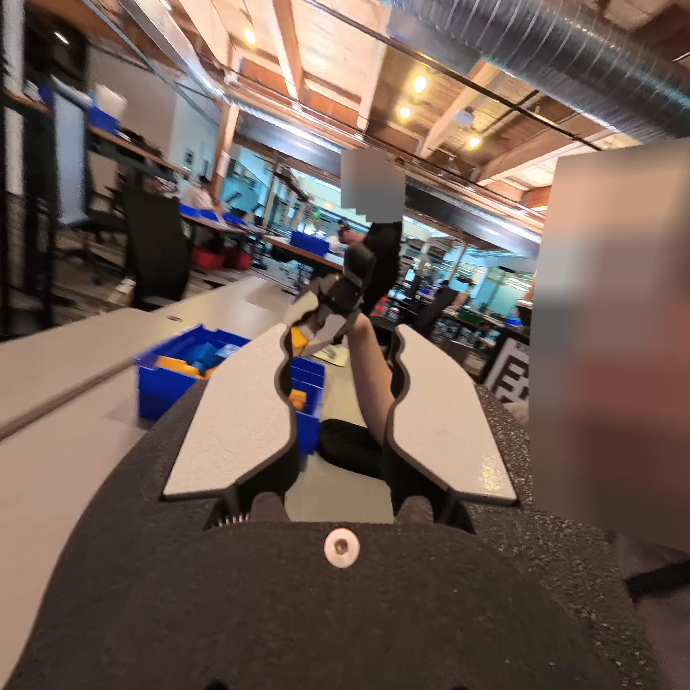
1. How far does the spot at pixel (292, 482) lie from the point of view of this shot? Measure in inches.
3.0 in.
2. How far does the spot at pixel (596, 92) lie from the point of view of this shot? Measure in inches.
78.2 in.
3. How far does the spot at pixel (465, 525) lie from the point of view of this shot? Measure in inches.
2.3 in.
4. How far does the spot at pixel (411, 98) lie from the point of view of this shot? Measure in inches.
171.9 in.
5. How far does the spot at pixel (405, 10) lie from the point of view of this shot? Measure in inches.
74.1 in.
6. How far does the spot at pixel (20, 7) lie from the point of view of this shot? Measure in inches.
139.8 in.
